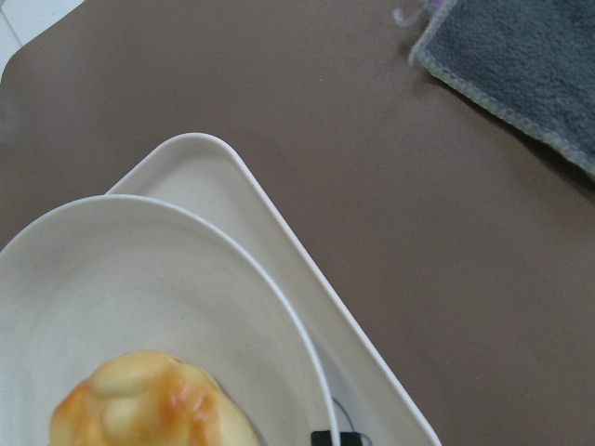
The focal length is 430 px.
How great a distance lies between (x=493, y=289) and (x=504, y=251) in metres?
0.018

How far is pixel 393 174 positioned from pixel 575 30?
0.329ft

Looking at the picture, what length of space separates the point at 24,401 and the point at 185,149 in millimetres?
153

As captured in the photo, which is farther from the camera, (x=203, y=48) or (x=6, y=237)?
(x=6, y=237)

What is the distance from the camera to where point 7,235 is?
0.286 m

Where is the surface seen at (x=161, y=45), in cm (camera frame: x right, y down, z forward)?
(-8.3, -10.7, 26.1)

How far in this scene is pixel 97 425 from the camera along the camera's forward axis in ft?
0.588

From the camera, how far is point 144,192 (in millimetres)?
253

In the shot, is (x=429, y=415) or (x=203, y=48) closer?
(x=429, y=415)

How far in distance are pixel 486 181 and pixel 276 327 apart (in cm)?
11.7

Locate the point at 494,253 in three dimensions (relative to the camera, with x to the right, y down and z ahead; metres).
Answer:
(0.089, 0.014, 0.195)

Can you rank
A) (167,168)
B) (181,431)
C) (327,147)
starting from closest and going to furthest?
(181,431), (327,147), (167,168)

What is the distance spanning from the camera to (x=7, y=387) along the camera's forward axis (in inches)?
8.28

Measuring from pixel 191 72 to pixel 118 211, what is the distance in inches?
3.99

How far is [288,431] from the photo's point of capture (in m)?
0.178

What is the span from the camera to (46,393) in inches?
8.41

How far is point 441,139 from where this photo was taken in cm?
20.7

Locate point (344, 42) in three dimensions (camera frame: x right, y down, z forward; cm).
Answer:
(2.4, -9.4, 22.6)

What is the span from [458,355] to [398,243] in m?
0.057

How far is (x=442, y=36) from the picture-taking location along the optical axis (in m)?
0.204

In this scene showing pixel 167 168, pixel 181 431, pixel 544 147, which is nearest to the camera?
pixel 181 431

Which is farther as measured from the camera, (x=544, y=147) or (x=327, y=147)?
(x=327, y=147)

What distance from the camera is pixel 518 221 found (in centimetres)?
19.3
